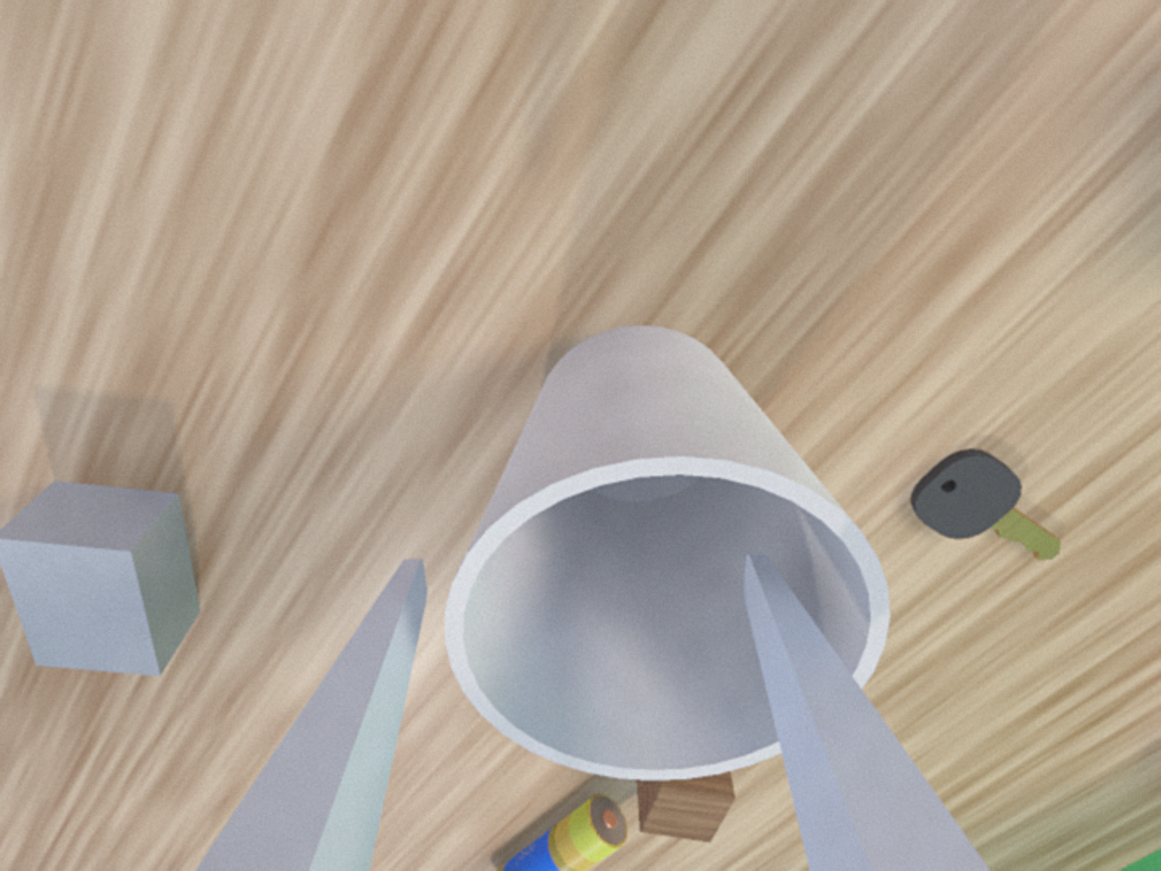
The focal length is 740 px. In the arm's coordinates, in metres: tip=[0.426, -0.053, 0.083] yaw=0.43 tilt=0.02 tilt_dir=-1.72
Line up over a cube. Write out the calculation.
Cube: pixel (684, 805)
Going straight down, the gripper lands at: (585, 442)
Gap right in the picture ≈ 0.030 m
Gap up in the picture ≈ -0.120 m
Picture right, in the arm's axes = (cos(yaw), sin(yaw)) = (cos(0.43), sin(0.43)) = (0.909, 0.417)
Picture up, in the arm's axes = (-sin(yaw), cos(yaw)) = (-0.417, 0.909)
Move = gap right × picture right + gap up × picture up = 0.030 × (0.909, 0.417) + (-0.120) × (-0.417, 0.909) = (0.077, -0.097) m
Target = tip + move = (0.426, -0.053) + (0.077, -0.097) = (0.503, -0.150) m
Length of the move = √(0.077² + (-0.097)²) = 0.124 m
Lined up before the move (within 0.02 m)? 0.124 ≥ 0.02, so no
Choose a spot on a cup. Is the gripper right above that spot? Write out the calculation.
Cup: pixel (649, 566)
Going straight down, the gripper lands at: (585, 442)
Gap right in the picture ≈ 0.015 m
Gap up in the picture ≈ -0.022 m
Picture right, in the arm's axes = (cos(yaw), sin(yaw)) = (cos(0.43), sin(0.43)) = (0.909, 0.417)
Picture up, in the arm's axes = (-sin(yaw), cos(yaw)) = (-0.417, 0.909)
Move = gap right × picture right + gap up × picture up = 0.015 × (0.909, 0.417) + (-0.022) × (-0.417, 0.909) = (0.023, -0.014) m
Target = tip + move = (0.426, -0.053) + (0.023, -0.014) = (0.449, -0.067) m
Length of the move = √(0.023² + (-0.014)²) = 0.027 m
Lined up (within 0.02 m)? 0.027 ≥ 0.02, so no
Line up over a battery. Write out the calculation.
Battery: pixel (576, 839)
Going straight down, the gripper lands at: (585, 442)
Gap right in the picture ≈ -0.003 m
Gap up in the picture ≈ -0.154 m
Picture right, in the arm's axes = (cos(yaw), sin(yaw)) = (cos(0.43), sin(0.43)) = (0.909, 0.417)
Picture up, in the arm's axes = (-sin(yaw), cos(yaw)) = (-0.417, 0.909)
Move = gap right × picture right + gap up × picture up = -0.003 × (0.909, 0.417) + (-0.154) × (-0.417, 0.909) = (0.061, -0.141) m
Target = tip + move = (0.426, -0.053) + (0.061, -0.141) = (0.487, -0.194) m
Length of the move = √(0.061² + (-0.141)²) = 0.154 m
Lined up before the move (within 0.02 m)? 0.154 ≥ 0.02, so no
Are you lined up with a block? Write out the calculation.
Block: pixel (100, 578)
Going straight down, the gripper lands at: (585, 442)
Gap right in the picture ≈ -0.120 m
Gap up in the picture ≈ -0.026 m
Picture right, in the arm's axes = (cos(yaw), sin(yaw)) = (cos(0.43), sin(0.43)) = (0.909, 0.417)
Picture up, in the arm's axes = (-sin(yaw), cos(yaw)) = (-0.417, 0.909)
Move = gap right × picture right + gap up × picture up = -0.120 × (0.909, 0.417) + (-0.026) × (-0.417, 0.909) = (-0.098, -0.074) m
Target = tip + move = (0.426, -0.053) + (-0.098, -0.074) = (0.328, -0.127) m
Length of the move = √((-0.098)² + (-0.074)²) = 0.123 m
Lined up (within 0.02 m)? 0.123 ≥ 0.02, so no
